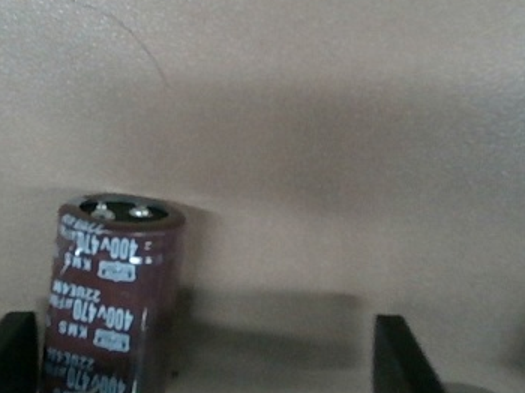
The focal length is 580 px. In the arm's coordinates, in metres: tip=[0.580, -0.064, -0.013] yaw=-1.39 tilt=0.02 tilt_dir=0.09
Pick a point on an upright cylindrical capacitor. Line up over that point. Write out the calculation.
Upright cylindrical capacitor: pixel (107, 333)
Where the gripper would land: (205, 347)
Error right in the image ≈ -0.019 m
Error up in the image ≈ 0.020 m
Image right, in the arm's axes = (cos(yaw), sin(yaw)) = (cos(-1.39), sin(-1.39)) = (0.180, -0.984)
Image up, in the arm's axes = (-sin(yaw), cos(yaw)) = (0.984, 0.180)
Move = error right × image right + error up × image up = -0.019 × (0.180, -0.984) + 0.020 × (0.984, 0.180) = (0.016, 0.022) m
Target = tip + move = (0.580, -0.064) + (0.016, 0.022) = (0.596, -0.042) m
Distance to move = √(0.016² + 0.022²) = 0.027 m
Lined up before the move (within 0.02 m)? 0.027 ≥ 0.02, so no
